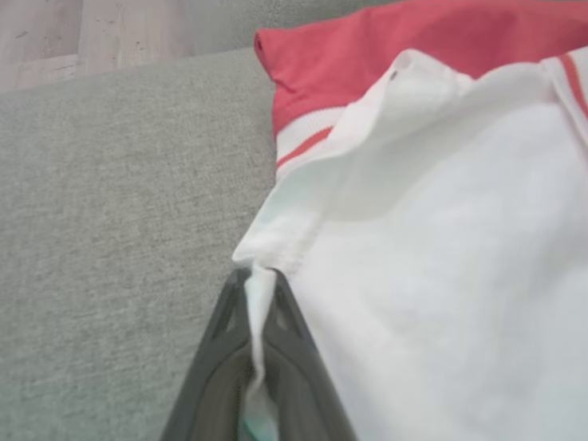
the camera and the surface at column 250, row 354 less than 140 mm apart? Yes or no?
Yes.

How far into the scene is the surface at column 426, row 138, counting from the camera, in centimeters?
11.2 cm.

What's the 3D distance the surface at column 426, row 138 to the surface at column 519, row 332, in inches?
2.1 in.

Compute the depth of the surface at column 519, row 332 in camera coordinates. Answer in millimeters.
90 mm.

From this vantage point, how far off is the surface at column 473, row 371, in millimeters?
85 mm.

